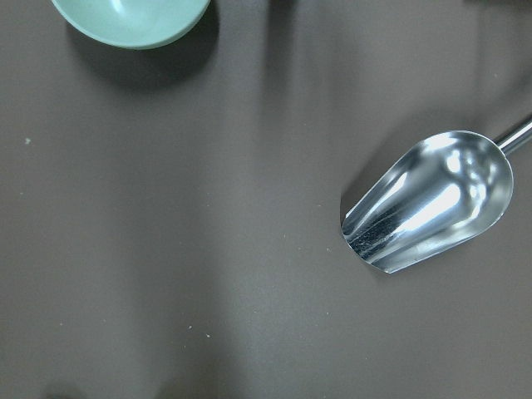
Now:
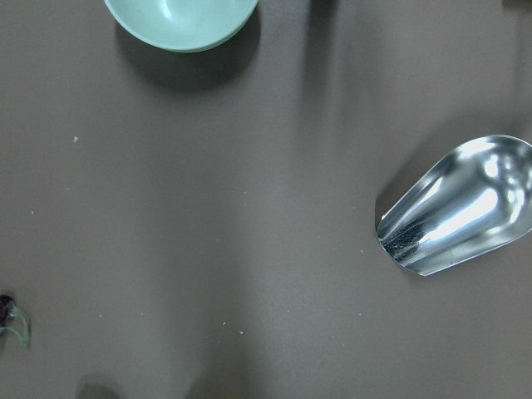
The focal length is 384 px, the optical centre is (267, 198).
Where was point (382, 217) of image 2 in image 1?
[347, 214]
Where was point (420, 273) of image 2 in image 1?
[386, 270]
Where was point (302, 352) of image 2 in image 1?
[271, 353]
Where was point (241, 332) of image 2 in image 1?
[208, 335]
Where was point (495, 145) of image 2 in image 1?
[456, 140]
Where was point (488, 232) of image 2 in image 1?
[452, 227]
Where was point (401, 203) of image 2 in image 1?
[365, 200]
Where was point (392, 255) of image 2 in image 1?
[358, 253]
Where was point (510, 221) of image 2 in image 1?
[473, 216]
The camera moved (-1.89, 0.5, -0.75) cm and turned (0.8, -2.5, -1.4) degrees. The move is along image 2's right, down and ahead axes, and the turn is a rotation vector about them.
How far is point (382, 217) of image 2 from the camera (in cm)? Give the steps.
In image 1: (347, 214)
Lens distortion: small
With the camera's turn undone = (347, 214) rotated by (-0.8, 2.5, 1.4) degrees = (364, 222)
Disparity in x = 364 - 382 = -18 px
Pixels from centre = 364 - 267 = 97 px
Depth = (focal length * move right - pixels from centre * move ahead) / disparity = (384 * (-1.89) - 97 * (-0.75)) / (-18) = (-725.76 - (-72.75)) / (-18) = -653.01 / (-18) = 36.3 cm
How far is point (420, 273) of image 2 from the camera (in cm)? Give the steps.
In image 1: (386, 270)
Lens distortion: small
With the camera's turn undone = (386, 270) rotated by (-0.8, 2.5, 1.4) degrees = (403, 280)
Disparity in x = 403 - 420 = -17 px
Pixels from centre = 403 - 267 = 136 px
Depth = (focal length * move right - pixels from centre * move ahead) / disparity = (384 * (-1.89) - 136 * (-0.75)) / (-17) = (-725.76 - (-102)) / (-17) = -623.76 / (-17) = 36.7 cm
